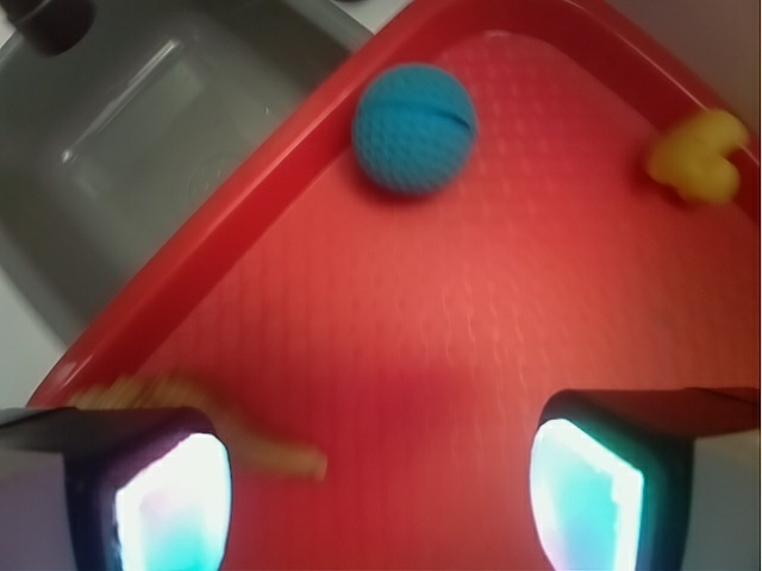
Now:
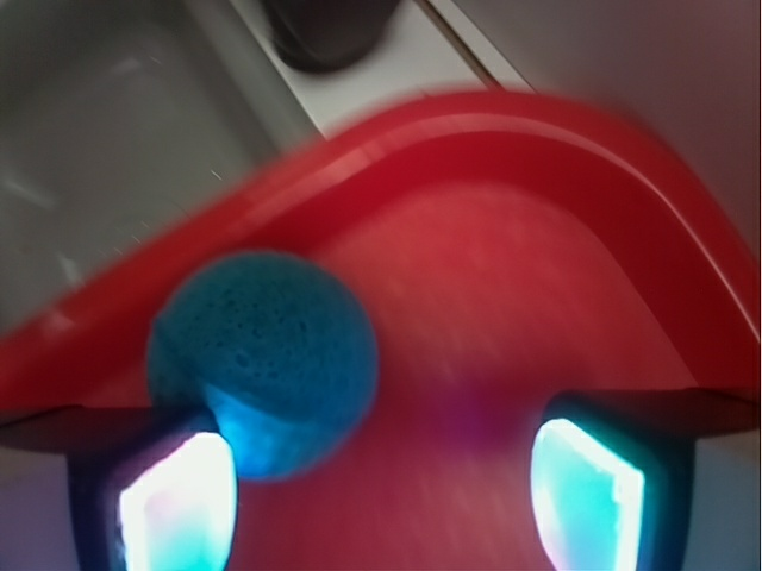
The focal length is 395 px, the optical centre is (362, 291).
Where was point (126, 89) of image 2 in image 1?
[176, 66]
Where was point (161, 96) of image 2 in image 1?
[208, 62]
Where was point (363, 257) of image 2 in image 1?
hidden
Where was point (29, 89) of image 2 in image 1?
[93, 85]
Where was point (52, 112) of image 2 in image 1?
[117, 100]
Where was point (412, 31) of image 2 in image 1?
out of view
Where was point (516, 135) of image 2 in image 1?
out of view
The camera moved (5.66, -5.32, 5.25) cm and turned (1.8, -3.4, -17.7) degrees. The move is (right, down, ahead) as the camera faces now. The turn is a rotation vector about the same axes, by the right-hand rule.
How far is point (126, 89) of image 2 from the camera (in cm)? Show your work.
In image 1: (176, 66)
Lens distortion: too large to triangulate
Estimated depth ≈ 16.8 cm
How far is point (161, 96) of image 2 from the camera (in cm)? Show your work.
In image 1: (208, 62)
Lens distortion: too large to triangulate
Estimated depth ≈ 16.5 cm
